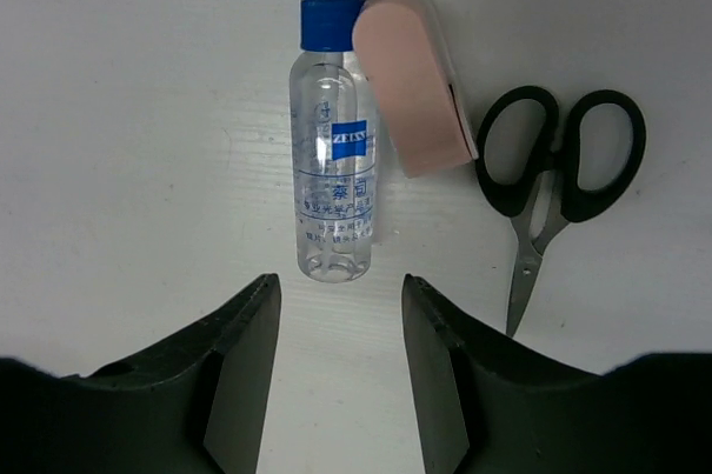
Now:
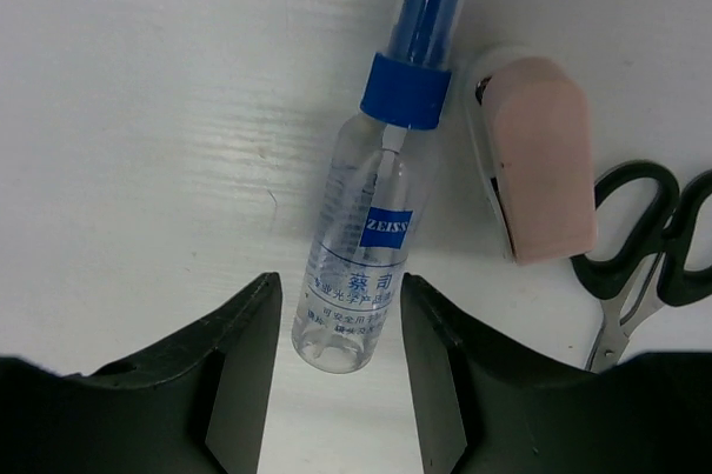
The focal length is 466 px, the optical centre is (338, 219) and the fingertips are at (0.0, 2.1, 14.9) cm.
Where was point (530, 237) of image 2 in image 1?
[408, 147]
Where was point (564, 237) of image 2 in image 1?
[434, 144]
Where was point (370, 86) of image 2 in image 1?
[304, 27]
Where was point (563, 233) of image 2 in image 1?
[432, 140]
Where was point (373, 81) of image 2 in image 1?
[305, 22]
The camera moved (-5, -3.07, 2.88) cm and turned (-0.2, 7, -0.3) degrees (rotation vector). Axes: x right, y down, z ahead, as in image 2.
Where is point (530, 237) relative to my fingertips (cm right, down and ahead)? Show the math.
Same point in image 1: (408, 147)
Lens distortion: small
With the camera's turn undone = (408, 147) rotated by (0.2, -7, 0.3) degrees = (351, 146)
Parallax in x = 351 - 530 = -179 px
Pixels from centre = 351 - 338 = 13 px
Depth = (focal length · move right - pixels from centre · move ahead) / parallax = (466 · (-5) - 13 · 2.88) / (-179) = (-2330 - 37.44) / (-179) = -2367.44 / (-179) = 13.2 cm
Right of the camera = (x - centre x) · depth / focal length = (530 - 338) · 13.2 / 466 = 5.4 cm
Down from the camera = (y - centre y) · depth / focal length = (237 - 219) · 13.2 / 466 = 0.5 cm
Offset = (right, down, depth) - fingertips = (5.4, 0.5, 13.2) - (0.0, 2.1, 14.9) = (5.4, -1.6, -1.7) cm
Between the fingers? no
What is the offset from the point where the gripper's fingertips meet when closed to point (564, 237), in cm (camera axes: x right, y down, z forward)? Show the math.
Same point in image 1: (434, 144)
Lens distortion: small
With the camera's turn undone = (434, 144) rotated by (0.2, -7, 0.3) degrees = (376, 144)
Parallax in x = 376 - 564 = -188 px
Pixels from centre = 376 - 338 = 38 px
Depth = (focal length · move right - pixels from centre · move ahead) / parallax = (466 · (-5) - 38 · 2.88) / (-188) = (-2330 - 109.44) / (-188) = -2439.44 / (-188) = 13.0 cm
Right of the camera = (x - centre x) · depth / focal length = (564 - 338) · 13.0 / 466 = 6.3 cm
Down from the camera = (y - centre y) · depth / focal length = (237 - 219) · 13.0 / 466 = 0.5 cm
Offset = (right, down, depth) - fingertips = (6.3, 0.5, 13.0) - (0.0, 2.1, 14.9) = (6.3, -1.6, -1.9) cm
Between the fingers? no
